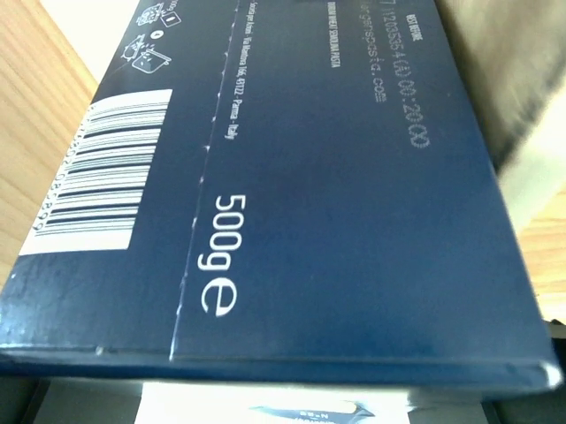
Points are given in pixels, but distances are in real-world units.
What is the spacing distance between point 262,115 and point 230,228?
0.096 feet

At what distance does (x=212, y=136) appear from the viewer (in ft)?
0.251

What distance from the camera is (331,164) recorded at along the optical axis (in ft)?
0.229

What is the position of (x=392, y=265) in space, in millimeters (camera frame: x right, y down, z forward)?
(18, 8, 58)

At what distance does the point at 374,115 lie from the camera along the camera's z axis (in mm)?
76

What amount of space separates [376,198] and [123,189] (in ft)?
0.165

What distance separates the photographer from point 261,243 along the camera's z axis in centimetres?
6.2

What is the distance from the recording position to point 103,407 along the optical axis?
0.092 meters

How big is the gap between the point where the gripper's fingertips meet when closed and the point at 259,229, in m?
0.087

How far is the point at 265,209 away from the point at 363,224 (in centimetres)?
1.8

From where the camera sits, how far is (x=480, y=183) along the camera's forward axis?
0.065 m

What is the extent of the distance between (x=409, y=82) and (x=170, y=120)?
0.185 ft

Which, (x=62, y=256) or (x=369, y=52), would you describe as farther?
(x=369, y=52)

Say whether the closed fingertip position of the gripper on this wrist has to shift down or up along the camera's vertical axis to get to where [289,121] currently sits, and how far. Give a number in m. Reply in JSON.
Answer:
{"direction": "up", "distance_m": 0.040}

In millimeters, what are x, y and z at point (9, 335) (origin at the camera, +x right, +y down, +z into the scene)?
(-46, 20, 58)

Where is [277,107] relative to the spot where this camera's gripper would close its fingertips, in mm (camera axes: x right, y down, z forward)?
(3, -44, -69)

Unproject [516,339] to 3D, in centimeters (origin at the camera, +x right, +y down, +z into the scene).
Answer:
(3.4, 1.8, 5.0)

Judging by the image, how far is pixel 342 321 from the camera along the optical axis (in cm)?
5.4

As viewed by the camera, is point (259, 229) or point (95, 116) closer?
point (259, 229)

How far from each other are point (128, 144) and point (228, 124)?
0.075 ft

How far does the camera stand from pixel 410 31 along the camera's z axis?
92mm

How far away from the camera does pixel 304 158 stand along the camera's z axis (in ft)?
0.234

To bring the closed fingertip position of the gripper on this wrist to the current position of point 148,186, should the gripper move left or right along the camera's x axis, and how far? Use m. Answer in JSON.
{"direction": "left", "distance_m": 0.023}

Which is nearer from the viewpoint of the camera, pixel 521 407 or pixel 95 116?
pixel 521 407
